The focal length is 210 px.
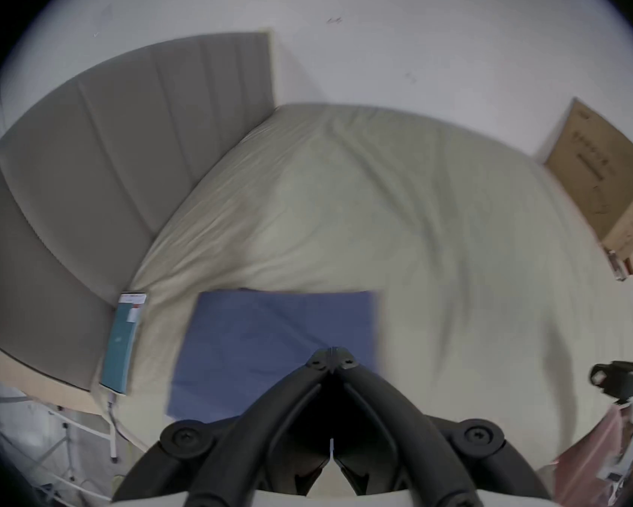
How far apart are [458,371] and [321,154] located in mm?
506

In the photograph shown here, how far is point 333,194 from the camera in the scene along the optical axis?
0.387 m

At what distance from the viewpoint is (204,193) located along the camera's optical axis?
0.409 meters

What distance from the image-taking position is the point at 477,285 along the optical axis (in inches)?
10.60

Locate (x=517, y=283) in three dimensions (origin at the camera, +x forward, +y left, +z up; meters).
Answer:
(0.266, -0.358, -0.051)

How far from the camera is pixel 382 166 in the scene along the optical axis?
450mm

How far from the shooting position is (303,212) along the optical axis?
359 millimetres

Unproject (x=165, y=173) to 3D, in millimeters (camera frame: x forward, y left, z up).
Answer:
(350, 309, 165)

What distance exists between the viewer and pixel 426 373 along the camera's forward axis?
20.3 centimetres

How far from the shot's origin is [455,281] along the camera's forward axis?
275 millimetres

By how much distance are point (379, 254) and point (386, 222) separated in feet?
0.230

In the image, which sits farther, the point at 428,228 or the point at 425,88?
the point at 425,88

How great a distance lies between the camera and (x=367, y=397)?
6.2cm

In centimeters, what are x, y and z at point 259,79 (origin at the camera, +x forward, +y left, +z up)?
(61.9, 22.4, 65.7)

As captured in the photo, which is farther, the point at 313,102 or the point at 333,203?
the point at 313,102

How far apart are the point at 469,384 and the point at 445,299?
12.3 centimetres

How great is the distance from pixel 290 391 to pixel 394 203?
1.215 ft

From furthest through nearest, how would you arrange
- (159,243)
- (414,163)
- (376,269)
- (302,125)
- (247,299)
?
1. (302,125)
2. (414,163)
3. (159,243)
4. (376,269)
5. (247,299)

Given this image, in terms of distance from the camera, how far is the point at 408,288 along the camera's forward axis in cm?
27.1

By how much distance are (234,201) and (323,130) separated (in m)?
0.373

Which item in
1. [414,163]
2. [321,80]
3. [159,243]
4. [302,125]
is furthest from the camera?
[321,80]

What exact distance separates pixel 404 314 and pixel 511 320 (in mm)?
195

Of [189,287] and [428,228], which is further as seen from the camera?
[428,228]
